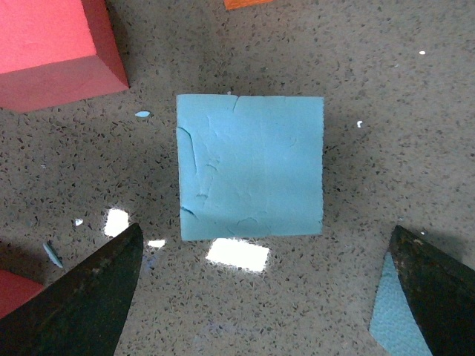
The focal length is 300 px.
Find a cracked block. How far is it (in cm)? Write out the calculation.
Position in the image: (251, 176)
Endpoints: (178, 167), (322, 167)
Apparent size = 322 − 178 = 144 px
Physical size ≈ 6.1 cm
Distance from the camera = focal length × physical size / apparent size = 300 × 6.1 / 144 = 12.7 cm
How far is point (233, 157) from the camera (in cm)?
12.2
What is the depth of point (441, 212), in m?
0.209
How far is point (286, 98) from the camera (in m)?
0.124
